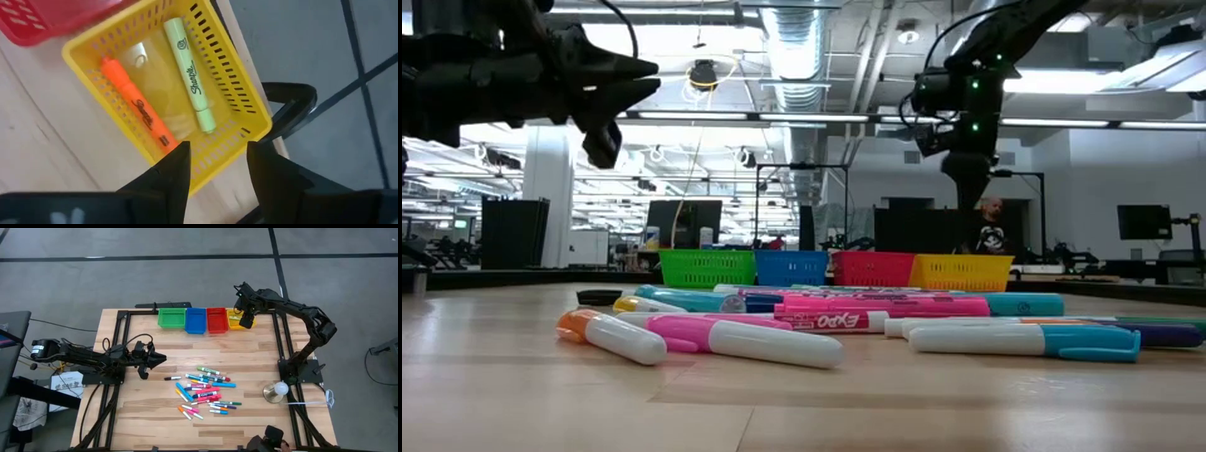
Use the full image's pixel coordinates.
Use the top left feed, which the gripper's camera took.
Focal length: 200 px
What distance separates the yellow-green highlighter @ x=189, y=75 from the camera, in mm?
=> The yellow-green highlighter @ x=189, y=75 sits about 203 millimetres away.
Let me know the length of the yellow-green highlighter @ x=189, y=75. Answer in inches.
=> Somewhere around 4.8 inches.
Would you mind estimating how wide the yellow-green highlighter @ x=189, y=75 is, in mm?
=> Just about 16 millimetres.
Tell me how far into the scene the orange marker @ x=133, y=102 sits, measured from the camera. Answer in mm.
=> Approximately 188 millimetres.
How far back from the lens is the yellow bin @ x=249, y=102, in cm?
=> It's roughly 19.9 centimetres from the lens.
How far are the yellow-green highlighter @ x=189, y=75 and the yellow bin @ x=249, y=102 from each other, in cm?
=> About 6.5 centimetres, straight-line.
